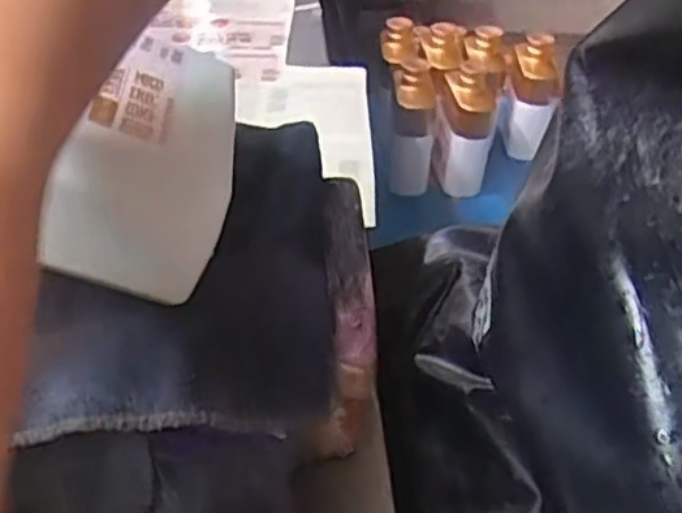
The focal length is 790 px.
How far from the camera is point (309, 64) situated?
63.5 cm

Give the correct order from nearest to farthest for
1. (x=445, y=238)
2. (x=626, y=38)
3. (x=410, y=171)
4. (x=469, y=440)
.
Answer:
(x=626, y=38) → (x=469, y=440) → (x=445, y=238) → (x=410, y=171)

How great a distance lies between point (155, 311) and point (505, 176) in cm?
93.5

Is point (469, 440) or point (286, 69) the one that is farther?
point (286, 69)

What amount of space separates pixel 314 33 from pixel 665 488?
54.9 centimetres

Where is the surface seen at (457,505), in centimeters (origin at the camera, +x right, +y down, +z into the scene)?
(4.9, 10.5, 33.5)

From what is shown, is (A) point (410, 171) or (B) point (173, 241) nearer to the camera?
(B) point (173, 241)

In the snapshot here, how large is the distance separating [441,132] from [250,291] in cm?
86.8

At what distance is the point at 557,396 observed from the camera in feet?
0.80

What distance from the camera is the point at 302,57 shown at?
0.64 m

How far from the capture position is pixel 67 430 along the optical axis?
0.25 metres

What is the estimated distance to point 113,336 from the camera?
253mm

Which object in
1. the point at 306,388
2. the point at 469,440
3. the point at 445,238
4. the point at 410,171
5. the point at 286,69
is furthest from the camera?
the point at 410,171

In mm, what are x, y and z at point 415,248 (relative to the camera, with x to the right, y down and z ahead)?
(47, -5, 494)

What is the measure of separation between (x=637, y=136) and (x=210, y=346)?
14.7 centimetres

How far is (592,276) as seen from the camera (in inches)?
9.44

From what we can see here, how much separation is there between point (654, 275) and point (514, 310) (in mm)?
64

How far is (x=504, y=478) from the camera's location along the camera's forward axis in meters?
0.33

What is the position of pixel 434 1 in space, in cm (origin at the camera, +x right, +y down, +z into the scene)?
(28.1, -76.8, 238.6)

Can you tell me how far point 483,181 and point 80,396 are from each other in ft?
3.00

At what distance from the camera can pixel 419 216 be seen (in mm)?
1101

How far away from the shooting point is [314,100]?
58.6 cm

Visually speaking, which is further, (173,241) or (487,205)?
(487,205)
